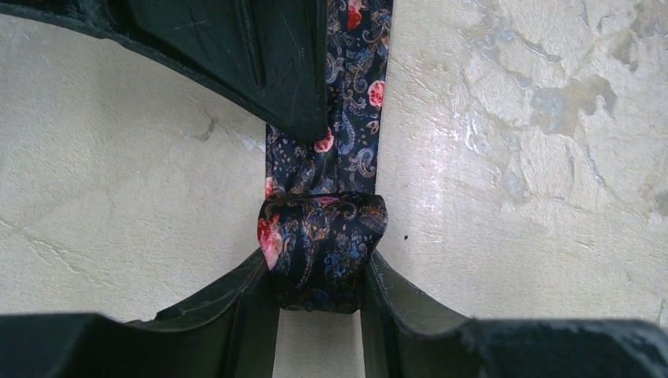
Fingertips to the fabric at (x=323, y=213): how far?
About 1.3 inches from the fabric.

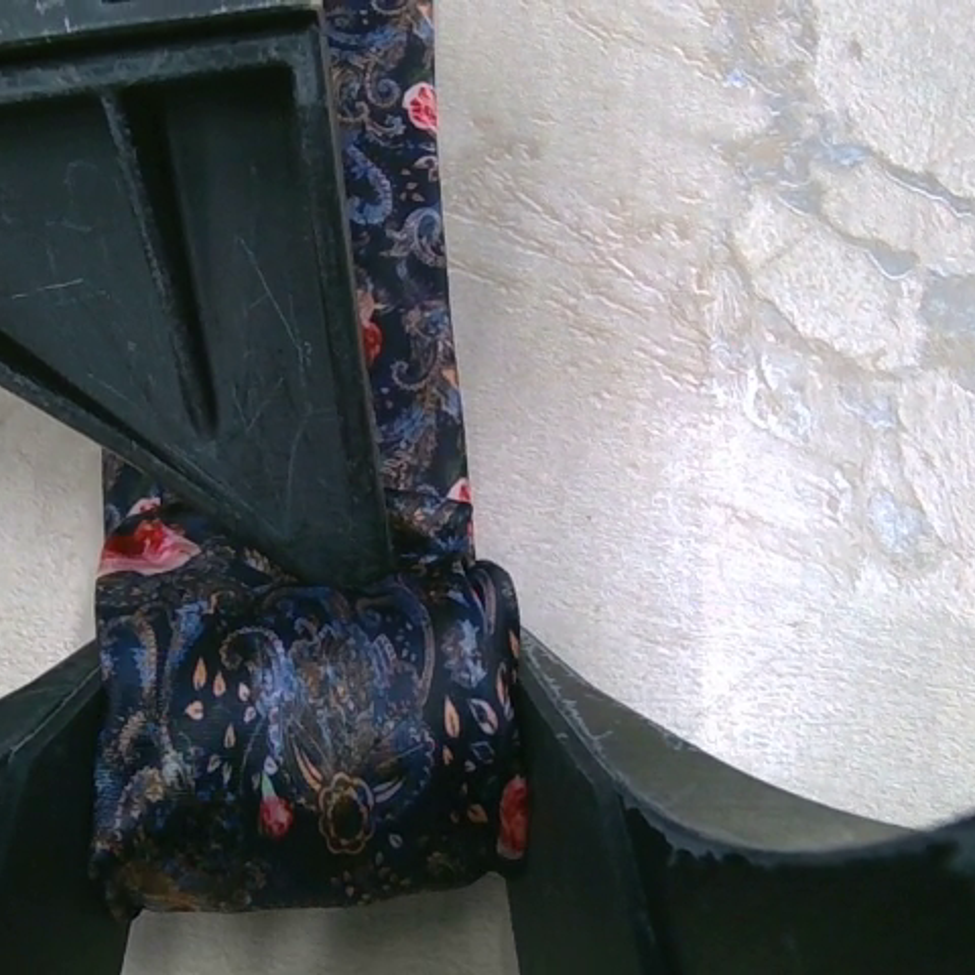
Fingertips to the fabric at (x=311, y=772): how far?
About 1.5 inches from the fabric.

